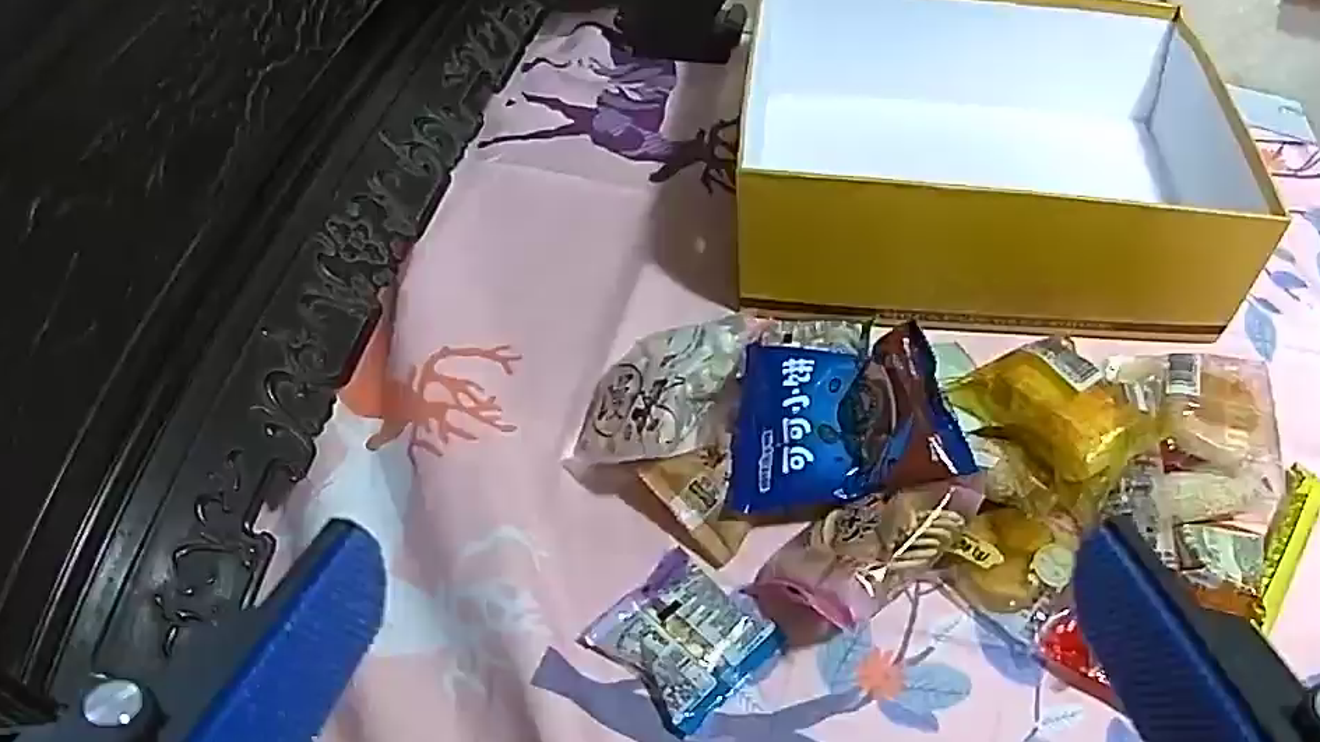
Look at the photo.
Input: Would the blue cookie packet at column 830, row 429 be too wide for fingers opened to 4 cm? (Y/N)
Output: Y
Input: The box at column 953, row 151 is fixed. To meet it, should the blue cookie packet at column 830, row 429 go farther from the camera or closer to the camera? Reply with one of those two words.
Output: farther
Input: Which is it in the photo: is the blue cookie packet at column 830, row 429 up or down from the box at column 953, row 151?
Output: down
